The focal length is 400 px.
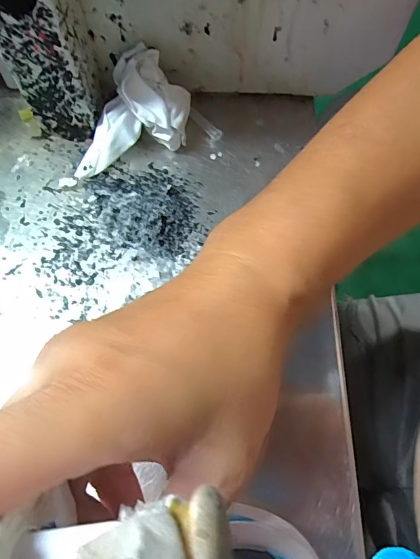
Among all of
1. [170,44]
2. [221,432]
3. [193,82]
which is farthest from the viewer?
[193,82]

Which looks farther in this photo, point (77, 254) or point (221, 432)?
point (77, 254)

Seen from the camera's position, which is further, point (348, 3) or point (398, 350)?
point (398, 350)

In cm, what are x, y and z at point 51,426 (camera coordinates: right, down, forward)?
(-3.7, 3.4, 9.3)

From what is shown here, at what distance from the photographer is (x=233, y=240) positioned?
159mm

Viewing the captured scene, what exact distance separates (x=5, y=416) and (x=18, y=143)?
0.236 m

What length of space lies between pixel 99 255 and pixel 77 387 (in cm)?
15.4

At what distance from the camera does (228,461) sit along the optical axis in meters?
0.123

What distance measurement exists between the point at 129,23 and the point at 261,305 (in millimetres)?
206

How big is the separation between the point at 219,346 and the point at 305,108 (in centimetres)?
23.6

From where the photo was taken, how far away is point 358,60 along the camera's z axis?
26.3 centimetres

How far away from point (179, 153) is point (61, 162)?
8.0 centimetres

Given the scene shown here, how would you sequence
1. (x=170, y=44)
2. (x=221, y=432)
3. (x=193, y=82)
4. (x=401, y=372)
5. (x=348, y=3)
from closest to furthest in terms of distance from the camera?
(x=221, y=432) → (x=348, y=3) → (x=170, y=44) → (x=193, y=82) → (x=401, y=372)

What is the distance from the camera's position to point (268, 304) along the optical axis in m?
0.142

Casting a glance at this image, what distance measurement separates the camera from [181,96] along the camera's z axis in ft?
0.853

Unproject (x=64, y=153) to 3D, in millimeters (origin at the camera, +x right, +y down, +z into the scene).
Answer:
(-100, -86, 273)

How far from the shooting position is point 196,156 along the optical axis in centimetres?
27.4

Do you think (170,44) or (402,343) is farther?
(402,343)

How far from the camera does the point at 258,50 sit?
260 millimetres

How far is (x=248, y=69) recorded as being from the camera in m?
0.273

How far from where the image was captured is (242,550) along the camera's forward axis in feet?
0.481

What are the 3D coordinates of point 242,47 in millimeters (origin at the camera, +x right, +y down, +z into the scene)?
(21, -150, 258)

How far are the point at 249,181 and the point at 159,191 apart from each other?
0.197ft
